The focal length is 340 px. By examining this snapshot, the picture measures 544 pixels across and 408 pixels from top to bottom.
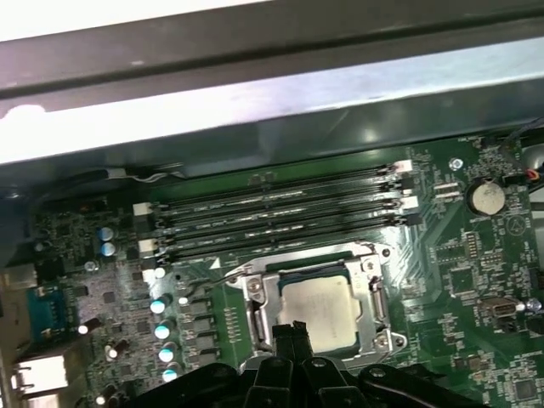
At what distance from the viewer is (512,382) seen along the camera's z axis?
20.8 cm

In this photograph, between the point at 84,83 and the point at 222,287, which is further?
the point at 222,287

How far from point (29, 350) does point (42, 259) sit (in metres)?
0.05

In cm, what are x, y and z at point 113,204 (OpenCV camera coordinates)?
(-9.4, -0.2, 20.1)

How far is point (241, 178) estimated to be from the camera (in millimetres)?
202

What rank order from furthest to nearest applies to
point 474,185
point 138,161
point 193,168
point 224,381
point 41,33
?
point 474,185
point 193,168
point 138,161
point 224,381
point 41,33

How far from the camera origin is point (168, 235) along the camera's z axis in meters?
0.20

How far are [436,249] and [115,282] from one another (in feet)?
0.64

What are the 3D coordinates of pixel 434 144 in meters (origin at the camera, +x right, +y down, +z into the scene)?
(0.101, -0.038, 0.206)

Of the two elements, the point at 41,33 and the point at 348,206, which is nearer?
the point at 41,33

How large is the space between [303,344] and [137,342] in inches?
4.66

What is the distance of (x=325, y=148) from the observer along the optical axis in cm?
18.0

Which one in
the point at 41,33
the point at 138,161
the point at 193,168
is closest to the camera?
the point at 41,33

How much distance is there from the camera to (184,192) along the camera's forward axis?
0.660ft

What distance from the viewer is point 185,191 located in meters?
0.20

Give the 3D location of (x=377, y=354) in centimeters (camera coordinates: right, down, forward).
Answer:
(6.5, 8.9, 20.2)

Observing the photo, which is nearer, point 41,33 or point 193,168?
point 41,33

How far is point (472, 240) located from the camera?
0.679ft

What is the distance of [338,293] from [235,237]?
0.226ft

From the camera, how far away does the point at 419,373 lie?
20.0 cm

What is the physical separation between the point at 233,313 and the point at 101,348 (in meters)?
0.08

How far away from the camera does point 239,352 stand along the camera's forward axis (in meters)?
0.20

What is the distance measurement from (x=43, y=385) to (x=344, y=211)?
187mm
